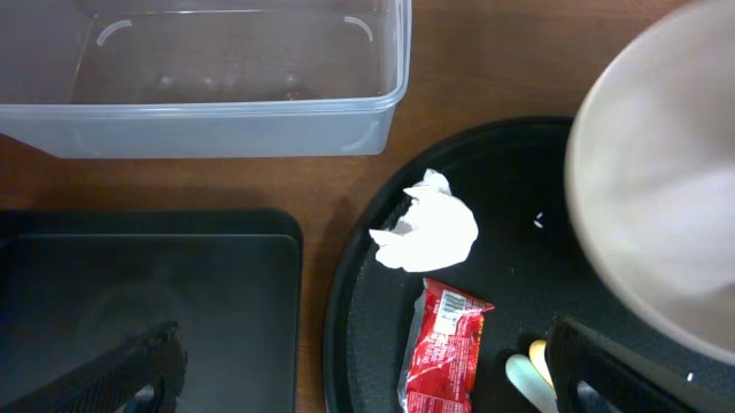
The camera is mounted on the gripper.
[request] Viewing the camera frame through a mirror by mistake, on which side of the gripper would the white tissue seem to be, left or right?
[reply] Left.
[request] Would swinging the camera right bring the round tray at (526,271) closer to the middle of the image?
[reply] Yes.
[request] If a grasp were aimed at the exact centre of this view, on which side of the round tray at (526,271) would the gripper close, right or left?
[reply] Left.
